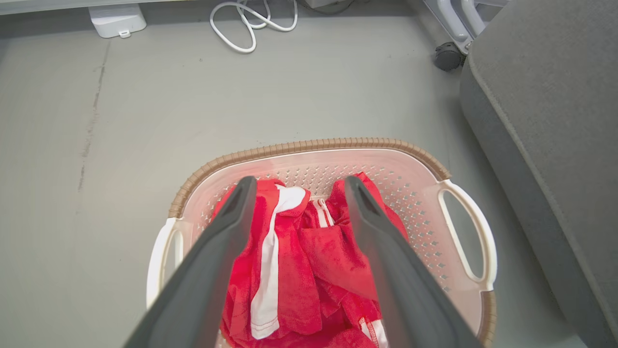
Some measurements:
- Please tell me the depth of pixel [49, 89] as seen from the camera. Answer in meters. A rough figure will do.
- 0.39m
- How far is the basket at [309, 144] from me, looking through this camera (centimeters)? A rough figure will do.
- 25cm
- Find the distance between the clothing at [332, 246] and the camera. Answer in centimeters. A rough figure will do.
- 24cm
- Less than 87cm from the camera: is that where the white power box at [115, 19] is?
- Yep
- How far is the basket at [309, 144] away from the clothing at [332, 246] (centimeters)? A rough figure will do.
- 11cm
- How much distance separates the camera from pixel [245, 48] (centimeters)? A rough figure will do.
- 49cm
